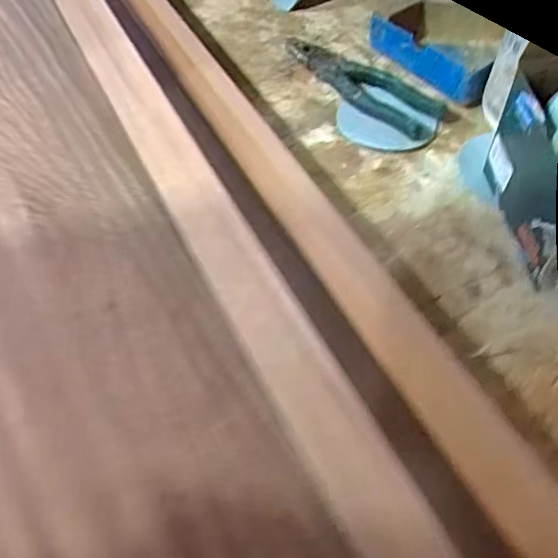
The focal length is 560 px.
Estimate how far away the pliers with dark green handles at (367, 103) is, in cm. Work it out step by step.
Edges: (290, 38), (432, 140)
Physical size: about 18.5 cm
Size in pixels = sqrt((432 - 290)^2 + (140 - 38)^2) = 175 px
Depth = focal length * physical size / size in pixels = 560 * 18.5 / 175 = 59.2 cm
